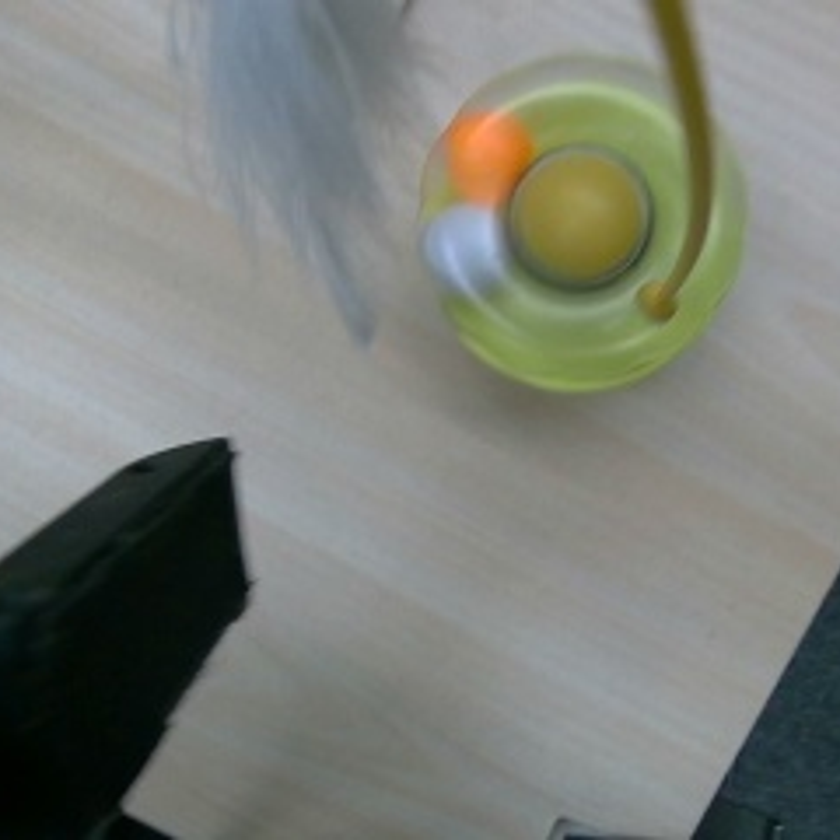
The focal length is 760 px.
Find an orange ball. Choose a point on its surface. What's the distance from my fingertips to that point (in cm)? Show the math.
Where the fingertips would meet: pixel (587, 463), depth ≈ 11.2 cm
Orange ball: pixel (488, 145), depth ≈ 19.4 cm
Ahead = object depth - fingertip depth = 19.4 - 11.2 = 8.2 cm
Right of the fingertips ≈ -1.9 cm
Down from the fingertips ≈ -7.6 cm
Total distance = √(ahead² + right² + down²) = √(8.2² + (-1.9)² + (-7.6)²) = 11.3 cm
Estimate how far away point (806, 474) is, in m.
0.25
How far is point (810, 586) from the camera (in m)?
0.25
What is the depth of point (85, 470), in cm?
24.6
